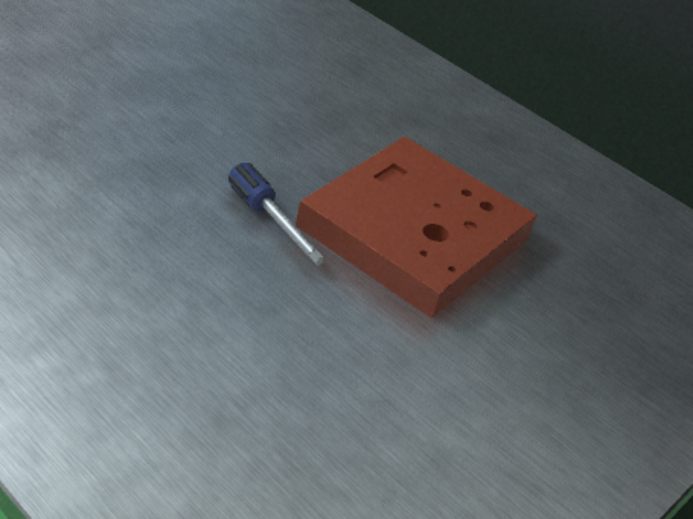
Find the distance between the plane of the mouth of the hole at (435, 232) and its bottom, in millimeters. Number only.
13
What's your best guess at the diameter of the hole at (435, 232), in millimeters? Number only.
23
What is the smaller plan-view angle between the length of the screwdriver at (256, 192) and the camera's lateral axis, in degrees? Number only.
54
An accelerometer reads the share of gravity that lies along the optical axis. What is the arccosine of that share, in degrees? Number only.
49
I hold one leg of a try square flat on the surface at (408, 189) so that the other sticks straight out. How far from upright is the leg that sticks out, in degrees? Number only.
0
